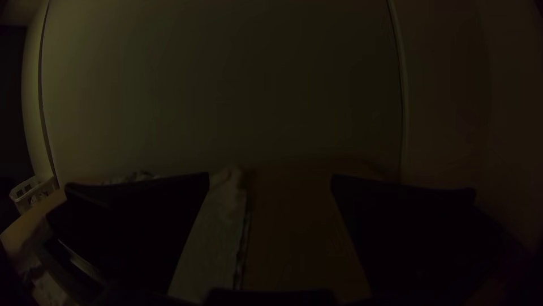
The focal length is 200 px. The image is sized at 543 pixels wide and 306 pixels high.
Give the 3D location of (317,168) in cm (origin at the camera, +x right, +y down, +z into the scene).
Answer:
(12.6, 10.5, 51.0)

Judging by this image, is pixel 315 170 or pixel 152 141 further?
pixel 152 141

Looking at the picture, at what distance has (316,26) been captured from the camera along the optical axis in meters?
0.53

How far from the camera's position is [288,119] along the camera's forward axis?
58.6cm

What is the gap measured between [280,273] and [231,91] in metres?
0.48

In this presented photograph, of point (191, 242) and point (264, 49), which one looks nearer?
point (191, 242)

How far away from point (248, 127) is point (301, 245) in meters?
0.40

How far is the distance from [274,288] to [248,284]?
0.03m

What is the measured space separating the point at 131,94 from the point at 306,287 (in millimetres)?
714

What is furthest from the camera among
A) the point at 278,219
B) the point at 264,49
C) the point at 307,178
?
the point at 264,49

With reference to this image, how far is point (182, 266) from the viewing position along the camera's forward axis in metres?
0.21

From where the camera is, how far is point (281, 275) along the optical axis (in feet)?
0.64

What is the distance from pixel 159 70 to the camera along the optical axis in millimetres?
534

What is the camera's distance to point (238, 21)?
0.52 meters

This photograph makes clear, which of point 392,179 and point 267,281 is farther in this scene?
point 392,179

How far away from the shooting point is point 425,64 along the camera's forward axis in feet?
1.72

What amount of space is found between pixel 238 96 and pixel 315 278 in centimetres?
49.7

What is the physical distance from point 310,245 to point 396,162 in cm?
59.8

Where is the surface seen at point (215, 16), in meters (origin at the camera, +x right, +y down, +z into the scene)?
(-0.167, -0.344, 0.507)

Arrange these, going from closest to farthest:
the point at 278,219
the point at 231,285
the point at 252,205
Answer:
the point at 231,285 < the point at 278,219 < the point at 252,205

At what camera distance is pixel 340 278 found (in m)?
0.17

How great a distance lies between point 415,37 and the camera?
51.4 cm

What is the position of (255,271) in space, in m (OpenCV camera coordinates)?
(-0.020, 0.187, 0.205)
